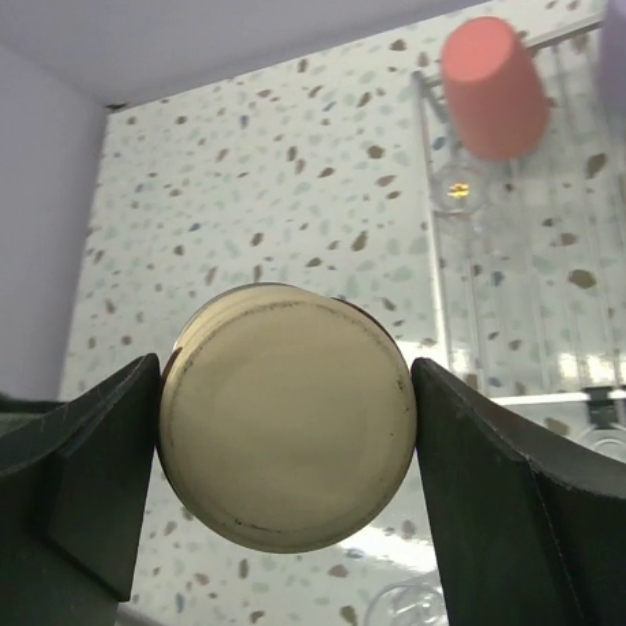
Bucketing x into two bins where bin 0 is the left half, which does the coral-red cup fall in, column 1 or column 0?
Column 1
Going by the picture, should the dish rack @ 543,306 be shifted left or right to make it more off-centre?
Right
